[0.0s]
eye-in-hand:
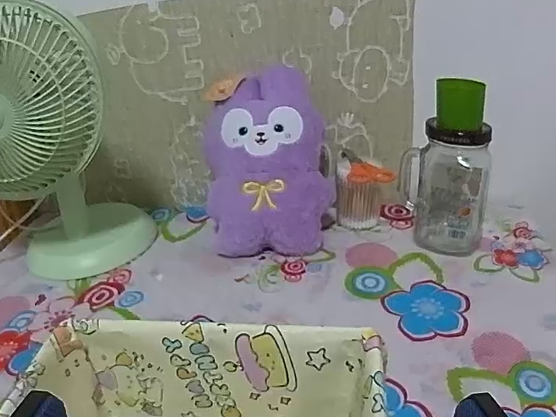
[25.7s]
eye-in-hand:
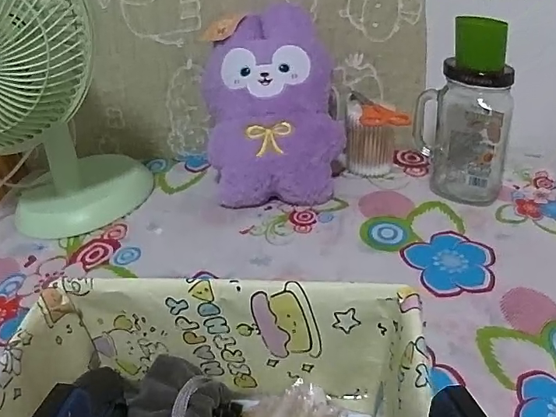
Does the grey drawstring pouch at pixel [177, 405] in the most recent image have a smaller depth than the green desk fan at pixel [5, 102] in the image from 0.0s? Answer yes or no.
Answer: yes
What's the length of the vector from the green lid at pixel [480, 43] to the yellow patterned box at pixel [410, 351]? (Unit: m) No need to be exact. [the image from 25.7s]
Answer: 0.33
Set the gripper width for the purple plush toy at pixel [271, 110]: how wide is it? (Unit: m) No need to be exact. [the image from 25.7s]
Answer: 0.13
